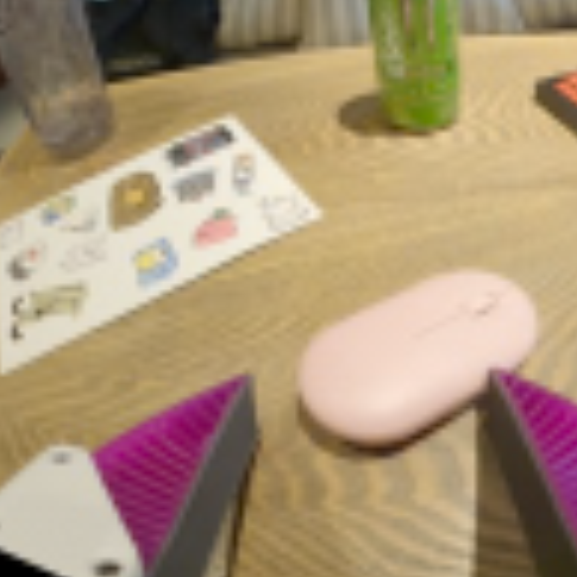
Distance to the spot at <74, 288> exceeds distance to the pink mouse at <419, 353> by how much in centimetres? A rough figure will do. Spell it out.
Ten centimetres
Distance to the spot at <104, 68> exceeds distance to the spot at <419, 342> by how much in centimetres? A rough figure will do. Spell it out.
Eighty-one centimetres
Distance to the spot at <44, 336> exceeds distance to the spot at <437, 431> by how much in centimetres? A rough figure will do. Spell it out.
Eight centimetres
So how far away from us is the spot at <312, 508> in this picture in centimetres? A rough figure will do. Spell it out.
Nineteen centimetres
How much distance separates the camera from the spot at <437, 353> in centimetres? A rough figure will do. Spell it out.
Twenty centimetres
